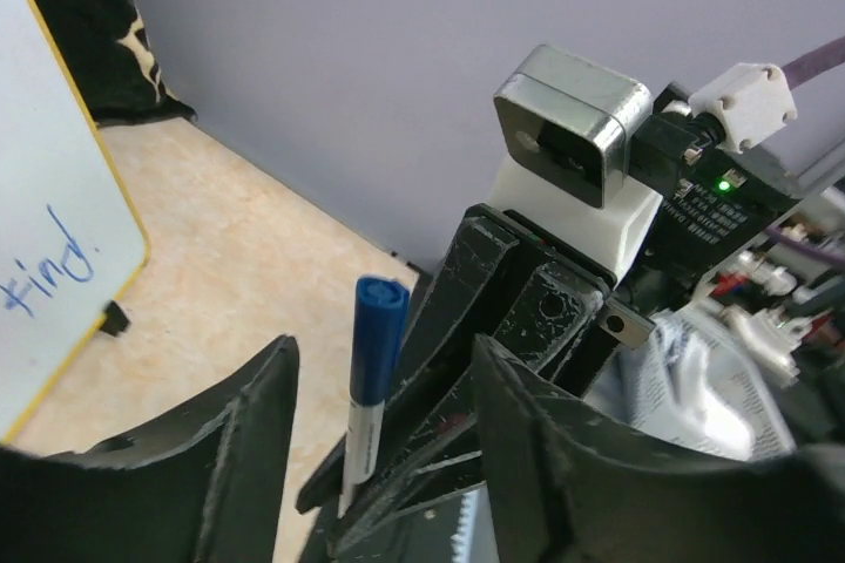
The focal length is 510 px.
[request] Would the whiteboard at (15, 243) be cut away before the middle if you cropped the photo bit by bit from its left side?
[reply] yes
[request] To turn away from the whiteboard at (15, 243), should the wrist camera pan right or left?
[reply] right
